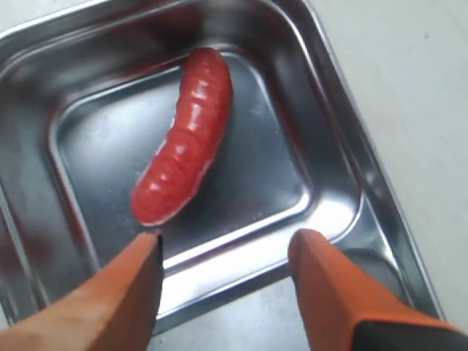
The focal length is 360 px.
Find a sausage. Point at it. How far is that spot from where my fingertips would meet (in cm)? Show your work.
Where the fingertips would meet: at (231, 255), depth ≈ 12.0 cm
Sausage: at (186, 140), depth ≈ 16.7 cm
Forward = object depth − fingertip depth = 16.7 − 12.0 = 4.7 cm
Right of the fingertips ≈ -2.1 cm
Down from the fingertips ≈ -4.1 cm
Total distance = √(forward² + right² + down²) = √(4.7² + (-2.1)² + (-4.1)²) = 6.6 cm
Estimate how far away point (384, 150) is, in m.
0.21
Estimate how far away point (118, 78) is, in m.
0.19
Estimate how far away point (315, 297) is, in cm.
9.9
